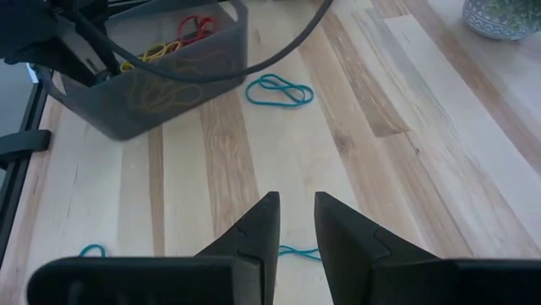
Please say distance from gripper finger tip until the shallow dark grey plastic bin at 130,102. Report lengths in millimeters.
225 mm, roughly.
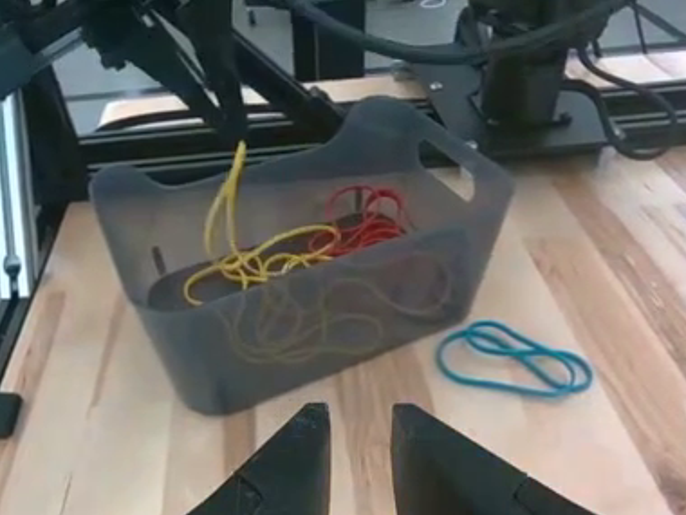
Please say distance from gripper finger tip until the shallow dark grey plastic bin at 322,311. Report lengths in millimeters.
176 mm, roughly.
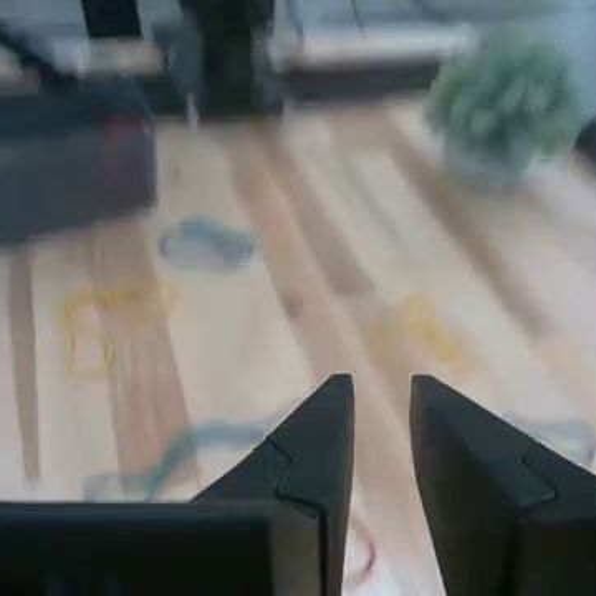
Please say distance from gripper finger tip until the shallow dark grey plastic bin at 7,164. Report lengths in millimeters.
381 mm, roughly.
